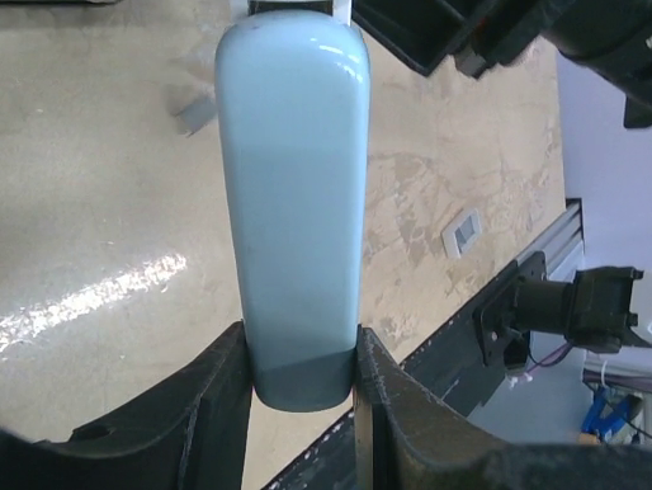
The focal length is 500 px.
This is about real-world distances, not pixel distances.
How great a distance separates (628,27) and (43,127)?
0.240 m

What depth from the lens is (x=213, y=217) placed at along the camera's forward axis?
288 mm

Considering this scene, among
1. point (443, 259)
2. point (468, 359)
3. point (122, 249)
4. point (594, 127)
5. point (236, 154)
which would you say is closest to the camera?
point (236, 154)

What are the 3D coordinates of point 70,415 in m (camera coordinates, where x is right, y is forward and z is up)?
(-0.121, 0.233, -0.081)

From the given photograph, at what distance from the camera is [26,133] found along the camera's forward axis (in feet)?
0.705

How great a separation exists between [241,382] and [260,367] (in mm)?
24

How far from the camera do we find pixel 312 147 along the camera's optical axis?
92 mm

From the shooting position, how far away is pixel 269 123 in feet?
0.292

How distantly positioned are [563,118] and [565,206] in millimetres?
135

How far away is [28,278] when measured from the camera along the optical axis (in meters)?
0.218

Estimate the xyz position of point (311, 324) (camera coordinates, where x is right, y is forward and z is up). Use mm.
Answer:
(-3, 117, -19)

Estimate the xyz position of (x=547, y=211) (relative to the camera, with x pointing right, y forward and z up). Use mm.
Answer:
(318, 704, 48)

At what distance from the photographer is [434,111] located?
463mm

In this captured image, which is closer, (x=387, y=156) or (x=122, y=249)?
(x=122, y=249)

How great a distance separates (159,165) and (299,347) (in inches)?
6.92

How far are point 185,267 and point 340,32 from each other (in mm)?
213

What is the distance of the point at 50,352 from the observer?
0.225m

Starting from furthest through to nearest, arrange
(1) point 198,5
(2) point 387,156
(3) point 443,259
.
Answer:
1. (3) point 443,259
2. (2) point 387,156
3. (1) point 198,5

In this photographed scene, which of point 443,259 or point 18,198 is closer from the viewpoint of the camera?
point 18,198

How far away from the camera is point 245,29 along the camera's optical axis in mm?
83

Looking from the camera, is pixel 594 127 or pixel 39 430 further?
pixel 594 127

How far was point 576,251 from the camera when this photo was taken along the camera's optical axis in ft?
2.594

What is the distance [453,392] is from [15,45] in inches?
17.88
